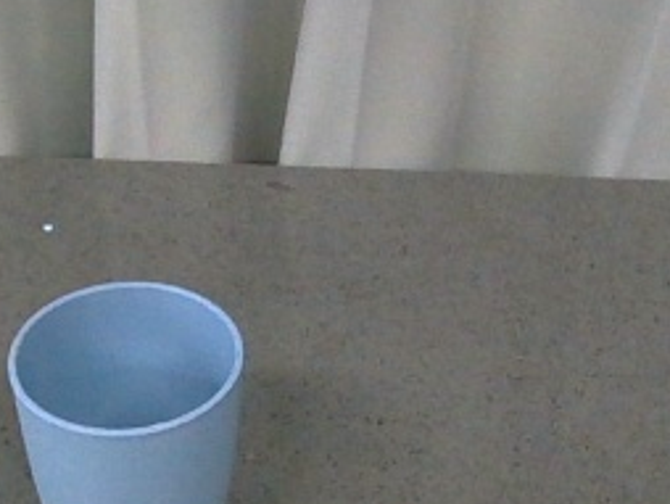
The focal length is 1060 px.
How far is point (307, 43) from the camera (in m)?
0.626
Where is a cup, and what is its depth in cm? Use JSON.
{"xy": [130, 452], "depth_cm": 32.6}
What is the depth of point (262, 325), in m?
0.536
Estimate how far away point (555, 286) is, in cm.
57.5
